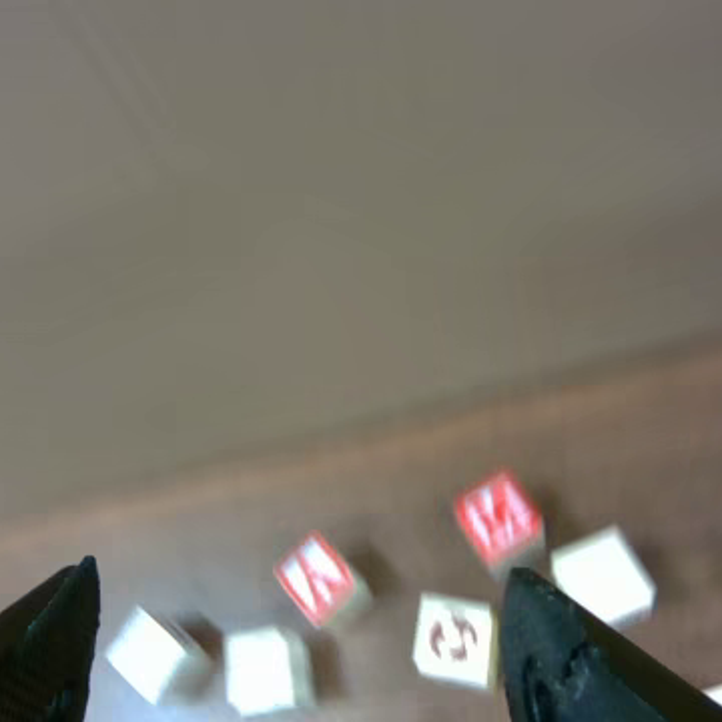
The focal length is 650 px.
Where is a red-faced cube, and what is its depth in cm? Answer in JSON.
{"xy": [498, 518], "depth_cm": 29.5}
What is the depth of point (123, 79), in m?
0.19
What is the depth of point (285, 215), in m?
0.24
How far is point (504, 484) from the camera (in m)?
0.30
